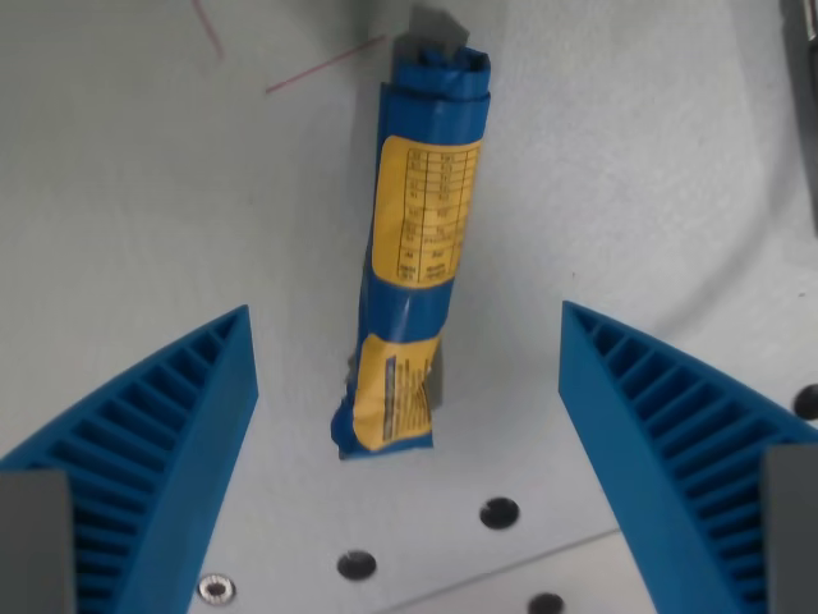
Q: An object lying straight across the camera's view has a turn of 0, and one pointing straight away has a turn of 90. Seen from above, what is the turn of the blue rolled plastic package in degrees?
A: 83
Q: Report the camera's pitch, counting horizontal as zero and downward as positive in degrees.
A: 65
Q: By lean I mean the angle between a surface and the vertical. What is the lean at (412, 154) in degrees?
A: 61
